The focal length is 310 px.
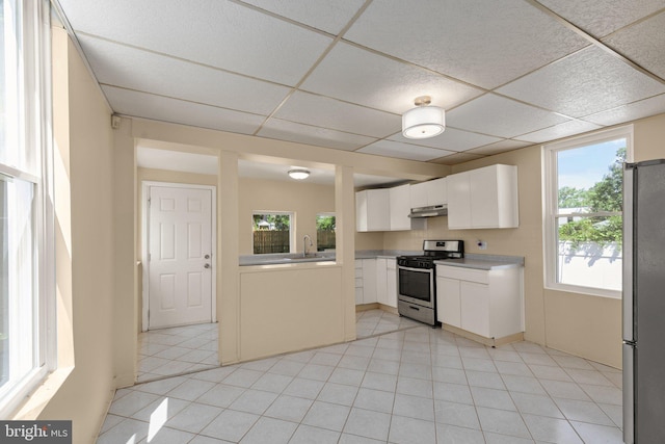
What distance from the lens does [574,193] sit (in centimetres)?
335

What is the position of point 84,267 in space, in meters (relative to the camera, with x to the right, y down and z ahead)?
(-1.43, 0.26, 1.77)

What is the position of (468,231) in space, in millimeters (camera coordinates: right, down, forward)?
(1960, 135, 4453)

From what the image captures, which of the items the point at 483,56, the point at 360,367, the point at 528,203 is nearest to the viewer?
the point at 483,56

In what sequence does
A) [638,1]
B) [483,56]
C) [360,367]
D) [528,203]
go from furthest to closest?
[528,203]
[360,367]
[483,56]
[638,1]

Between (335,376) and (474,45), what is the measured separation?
275cm

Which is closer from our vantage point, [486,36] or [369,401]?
[486,36]

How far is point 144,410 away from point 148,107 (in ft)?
7.65

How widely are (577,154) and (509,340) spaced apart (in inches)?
88.1

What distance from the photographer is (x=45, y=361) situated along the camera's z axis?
1.42 metres

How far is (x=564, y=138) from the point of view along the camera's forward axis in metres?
3.34

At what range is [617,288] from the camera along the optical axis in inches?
117

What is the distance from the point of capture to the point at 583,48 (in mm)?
1701

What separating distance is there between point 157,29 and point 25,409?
173 centimetres

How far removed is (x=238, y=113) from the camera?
2.63 metres

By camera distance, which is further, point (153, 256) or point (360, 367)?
point (153, 256)

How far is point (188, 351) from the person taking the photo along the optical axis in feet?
11.5

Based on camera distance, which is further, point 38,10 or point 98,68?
point 98,68

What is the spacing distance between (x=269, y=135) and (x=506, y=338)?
357cm

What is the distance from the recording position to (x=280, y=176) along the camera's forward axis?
523 cm

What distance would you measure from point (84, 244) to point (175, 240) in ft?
9.44

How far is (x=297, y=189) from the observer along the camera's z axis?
19.0 feet

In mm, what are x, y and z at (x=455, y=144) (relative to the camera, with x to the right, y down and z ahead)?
(1417, -897, 3545)
